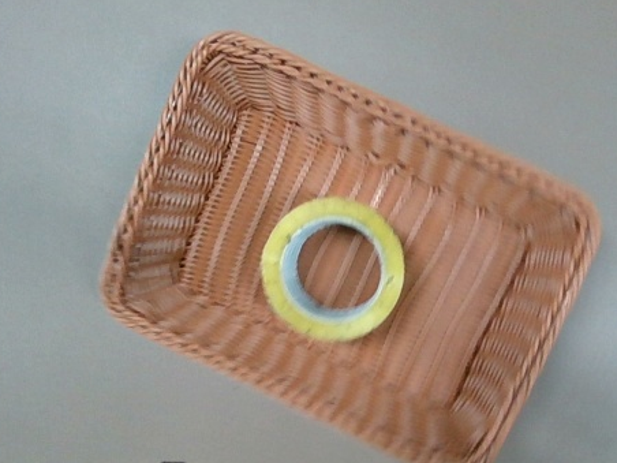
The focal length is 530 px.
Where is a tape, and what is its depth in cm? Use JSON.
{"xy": [333, 328], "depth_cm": 42.3}
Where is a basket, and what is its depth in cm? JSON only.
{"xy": [169, 221], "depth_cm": 44.5}
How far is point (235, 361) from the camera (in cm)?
42.5
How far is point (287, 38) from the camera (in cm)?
45.5
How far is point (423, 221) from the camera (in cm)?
45.8
